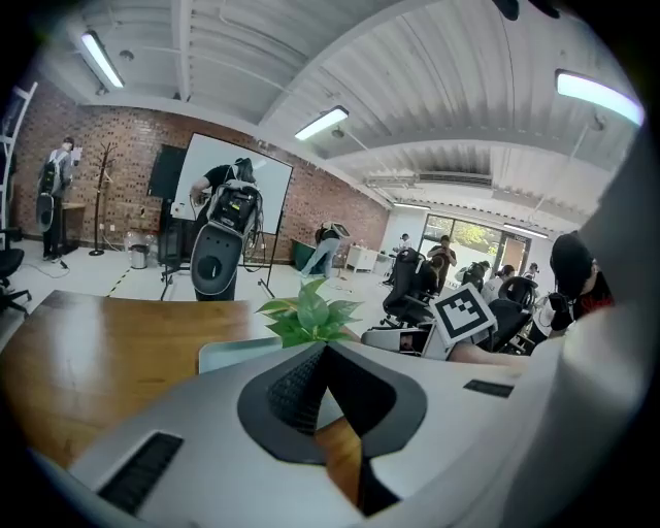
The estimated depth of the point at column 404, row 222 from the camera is 16.8 ft.
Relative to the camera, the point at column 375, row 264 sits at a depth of 17.2 ft.
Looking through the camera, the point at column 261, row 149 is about 8.4 ft away.
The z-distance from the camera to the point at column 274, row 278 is 8.9 ft.
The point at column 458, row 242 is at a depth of 13.4 ft.
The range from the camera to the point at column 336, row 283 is 11.0 ft.
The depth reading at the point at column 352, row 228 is 15.7 ft.
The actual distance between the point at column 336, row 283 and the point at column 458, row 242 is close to 13.6 ft.
